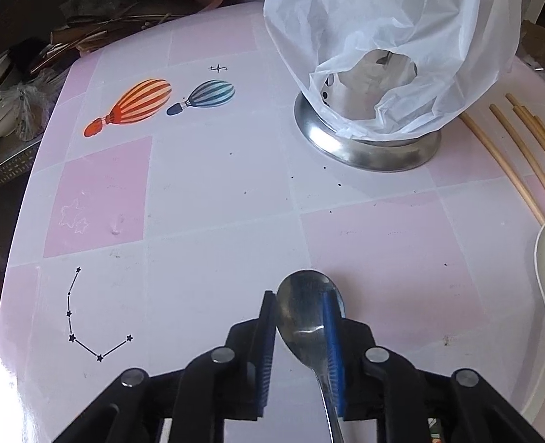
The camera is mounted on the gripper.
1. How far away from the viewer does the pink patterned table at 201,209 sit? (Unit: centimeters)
18.7 cm
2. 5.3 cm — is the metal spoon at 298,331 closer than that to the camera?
no
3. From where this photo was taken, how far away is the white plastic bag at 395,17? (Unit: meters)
0.089 m
